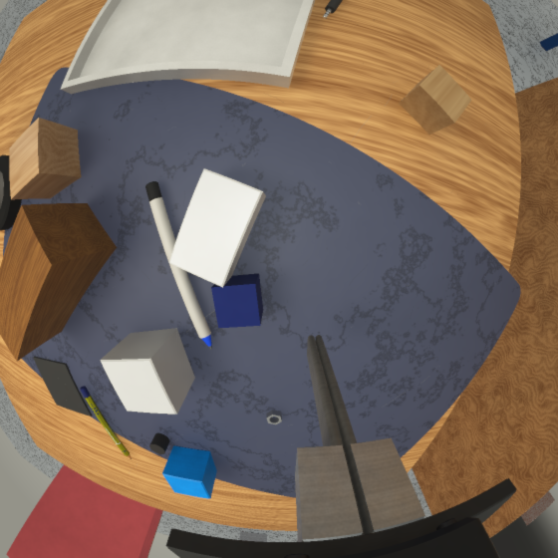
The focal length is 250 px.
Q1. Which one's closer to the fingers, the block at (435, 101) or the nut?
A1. nut

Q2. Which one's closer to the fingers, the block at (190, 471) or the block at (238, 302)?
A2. block at (238, 302)

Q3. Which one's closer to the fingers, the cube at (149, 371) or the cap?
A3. cube

